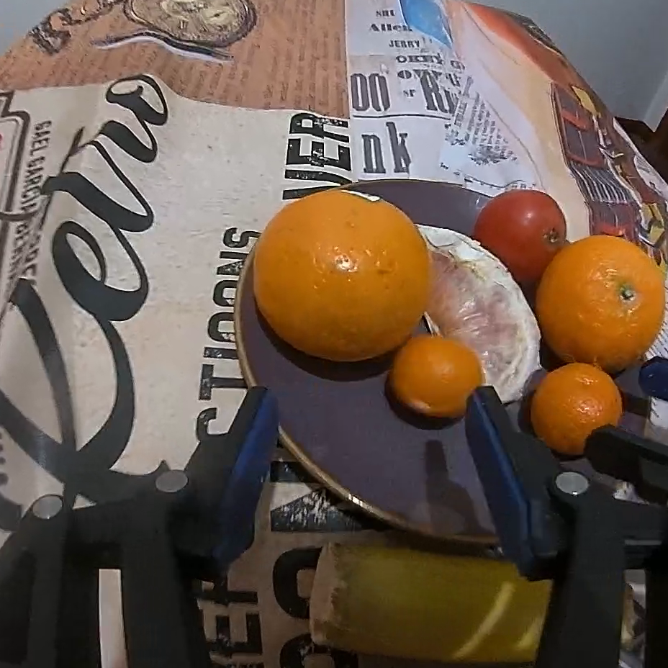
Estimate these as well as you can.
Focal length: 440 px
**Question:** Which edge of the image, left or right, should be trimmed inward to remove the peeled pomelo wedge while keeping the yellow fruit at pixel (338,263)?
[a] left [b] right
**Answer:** b

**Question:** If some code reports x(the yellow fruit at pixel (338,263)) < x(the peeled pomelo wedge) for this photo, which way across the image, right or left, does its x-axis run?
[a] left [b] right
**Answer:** b

